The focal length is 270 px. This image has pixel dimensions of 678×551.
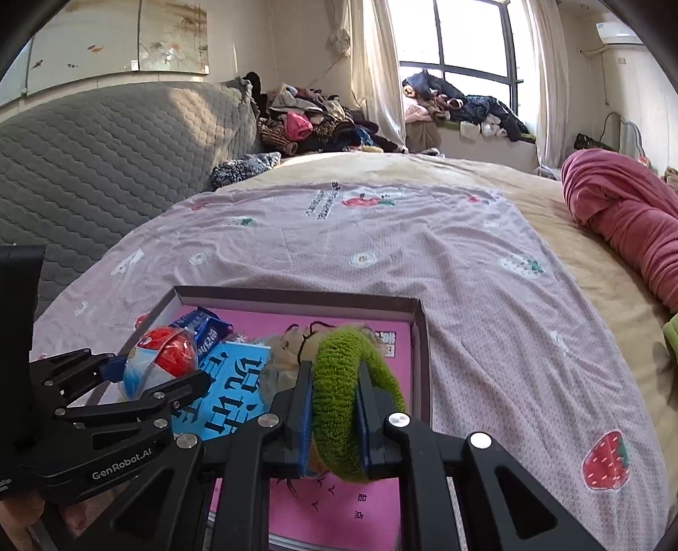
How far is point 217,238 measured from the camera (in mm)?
460

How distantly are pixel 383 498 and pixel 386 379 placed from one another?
0.299 ft

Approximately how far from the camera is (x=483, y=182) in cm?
80.6

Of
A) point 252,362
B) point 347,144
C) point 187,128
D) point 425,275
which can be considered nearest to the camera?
point 252,362

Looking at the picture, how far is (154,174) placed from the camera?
2.405 feet

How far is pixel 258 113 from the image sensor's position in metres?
1.434

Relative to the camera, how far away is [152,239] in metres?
0.516

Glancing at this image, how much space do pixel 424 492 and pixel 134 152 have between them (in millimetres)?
1035

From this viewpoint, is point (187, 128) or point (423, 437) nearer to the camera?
point (423, 437)

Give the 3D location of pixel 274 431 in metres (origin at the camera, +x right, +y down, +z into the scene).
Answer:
(-0.019, 0.045, 0.066)

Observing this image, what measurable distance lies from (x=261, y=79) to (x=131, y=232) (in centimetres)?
200.8

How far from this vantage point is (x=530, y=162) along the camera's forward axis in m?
1.989

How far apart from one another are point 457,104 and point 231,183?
89.41 inches

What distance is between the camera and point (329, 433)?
0.085 metres

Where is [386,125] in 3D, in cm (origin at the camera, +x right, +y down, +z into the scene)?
(38.8, -124.6, 193.9)

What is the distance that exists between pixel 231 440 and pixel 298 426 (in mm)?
21

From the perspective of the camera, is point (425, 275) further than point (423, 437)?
Yes

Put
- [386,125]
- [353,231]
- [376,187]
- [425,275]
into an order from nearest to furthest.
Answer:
[425,275] → [353,231] → [376,187] → [386,125]

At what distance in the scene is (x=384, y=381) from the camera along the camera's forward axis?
12.2 centimetres

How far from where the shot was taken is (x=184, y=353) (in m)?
0.150

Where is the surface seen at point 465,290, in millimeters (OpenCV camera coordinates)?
(148, 15, 289)

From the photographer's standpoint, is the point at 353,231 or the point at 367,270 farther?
the point at 353,231

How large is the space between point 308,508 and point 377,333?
0.555ft
